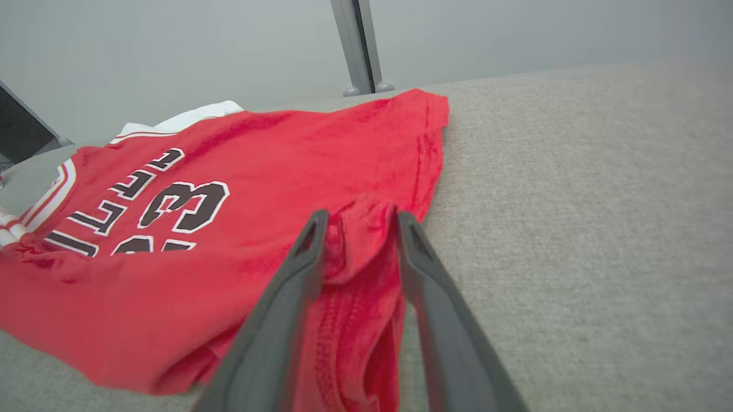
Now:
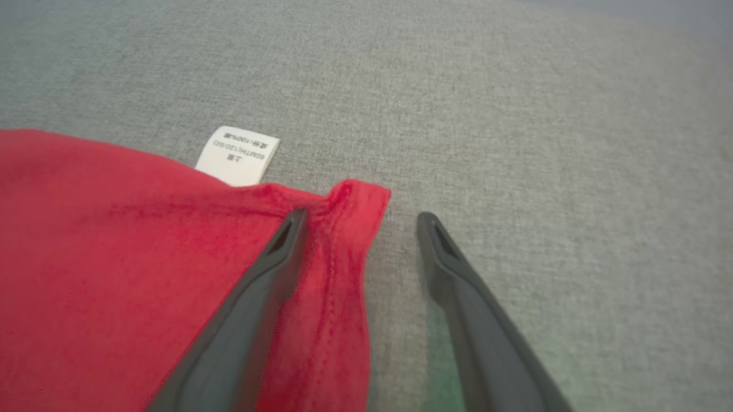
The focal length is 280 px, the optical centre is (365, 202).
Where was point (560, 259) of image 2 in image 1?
[566, 216]
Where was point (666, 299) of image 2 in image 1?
[657, 229]
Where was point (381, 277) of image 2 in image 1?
[446, 241]
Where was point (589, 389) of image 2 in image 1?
[607, 288]
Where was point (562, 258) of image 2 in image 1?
[568, 215]
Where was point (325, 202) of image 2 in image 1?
[404, 206]
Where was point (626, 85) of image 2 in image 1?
[601, 108]
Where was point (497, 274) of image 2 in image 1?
[523, 230]
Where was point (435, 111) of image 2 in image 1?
[462, 150]
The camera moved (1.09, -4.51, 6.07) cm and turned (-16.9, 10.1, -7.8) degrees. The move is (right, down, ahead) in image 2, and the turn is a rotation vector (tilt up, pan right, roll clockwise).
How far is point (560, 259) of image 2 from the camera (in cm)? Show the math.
Match in image 1: (566, 216)
Lens distortion: small
With the camera's turn undone = (566, 216) rotated by (16.9, -10.1, 7.8) degrees = (503, 157)
Shift in y = 157 - 259 = -102 px
Pixels from centre = 157 - 202 = -45 px
Depth = (focal length * move down - pixels from centre * move ahead) / shift = (280 * (-4.51) - (-45) * 6.07) / (-102) = (-1262.8 - (-273.15)) / (-102) = -989.65 / (-102) = 9.7 cm
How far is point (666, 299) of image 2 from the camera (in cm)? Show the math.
Match in image 1: (657, 229)
Lens distortion: too large to triangulate
Depth: about 9.2 cm
